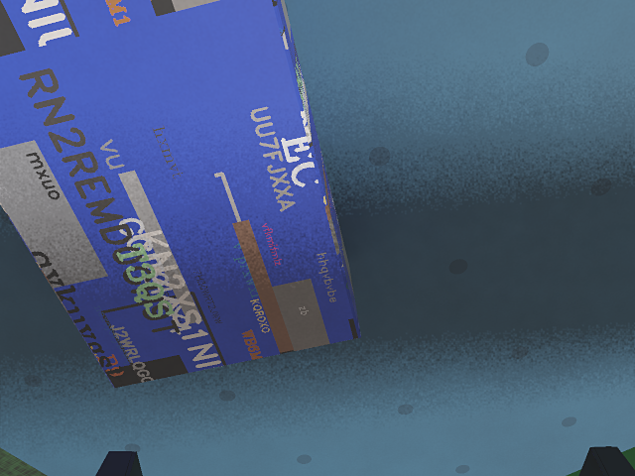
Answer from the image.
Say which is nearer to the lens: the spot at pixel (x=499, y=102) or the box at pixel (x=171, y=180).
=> the box at pixel (x=171, y=180)
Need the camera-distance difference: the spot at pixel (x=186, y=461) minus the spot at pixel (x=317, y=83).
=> ~8.5 centimetres
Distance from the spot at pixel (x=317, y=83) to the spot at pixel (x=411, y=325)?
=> ~9.5 centimetres
